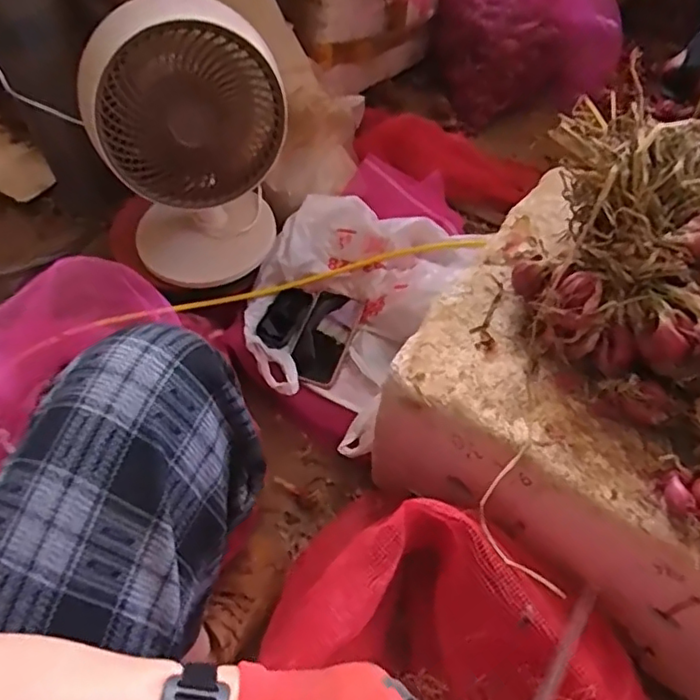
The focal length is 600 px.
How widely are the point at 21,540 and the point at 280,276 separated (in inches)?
24.70

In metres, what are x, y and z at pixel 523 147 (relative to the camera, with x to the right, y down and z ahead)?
(0.396, -0.462, 1.363)

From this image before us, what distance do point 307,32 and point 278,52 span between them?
0.951ft

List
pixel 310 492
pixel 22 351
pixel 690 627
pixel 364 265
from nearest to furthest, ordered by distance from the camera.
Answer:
pixel 690 627, pixel 22 351, pixel 310 492, pixel 364 265

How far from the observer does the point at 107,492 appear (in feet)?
1.248

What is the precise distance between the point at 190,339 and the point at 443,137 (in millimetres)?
869

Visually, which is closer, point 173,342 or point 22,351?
point 173,342

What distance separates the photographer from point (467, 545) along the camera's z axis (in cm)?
53.0

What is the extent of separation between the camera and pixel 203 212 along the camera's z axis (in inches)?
35.98

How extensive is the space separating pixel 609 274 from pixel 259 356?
513mm

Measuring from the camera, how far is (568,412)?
21.70 inches

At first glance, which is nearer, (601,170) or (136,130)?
(601,170)

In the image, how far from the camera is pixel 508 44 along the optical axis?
128.6 centimetres

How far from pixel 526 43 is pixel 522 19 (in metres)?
0.071

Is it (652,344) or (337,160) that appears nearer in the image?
(652,344)

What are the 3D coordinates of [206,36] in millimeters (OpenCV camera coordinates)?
(-161, -352, 671)

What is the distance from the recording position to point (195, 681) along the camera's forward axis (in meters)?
0.340

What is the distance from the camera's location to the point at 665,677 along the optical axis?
660 millimetres

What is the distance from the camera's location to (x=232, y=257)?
0.907 metres

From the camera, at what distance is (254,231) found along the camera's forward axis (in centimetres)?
92.4

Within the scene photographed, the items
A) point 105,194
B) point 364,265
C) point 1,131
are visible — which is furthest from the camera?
point 1,131

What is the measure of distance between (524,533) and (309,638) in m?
0.246

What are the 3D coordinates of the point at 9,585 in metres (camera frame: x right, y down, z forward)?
(-0.200, 0.138, 0.351)
